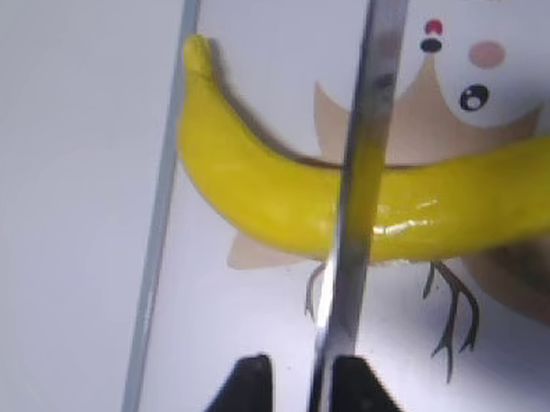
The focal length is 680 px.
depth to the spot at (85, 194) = 31.8 cm
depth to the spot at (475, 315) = 25.8 cm
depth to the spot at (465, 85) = 26.5 cm
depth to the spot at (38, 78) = 32.9 cm
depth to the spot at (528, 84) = 25.9 cm
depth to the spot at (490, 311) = 25.6 cm
